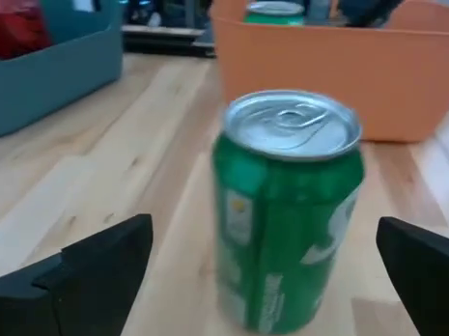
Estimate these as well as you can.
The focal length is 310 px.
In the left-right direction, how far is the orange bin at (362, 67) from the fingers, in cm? right 10.7
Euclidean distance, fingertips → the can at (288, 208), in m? 0.015
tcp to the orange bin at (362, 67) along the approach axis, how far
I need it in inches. 8.6
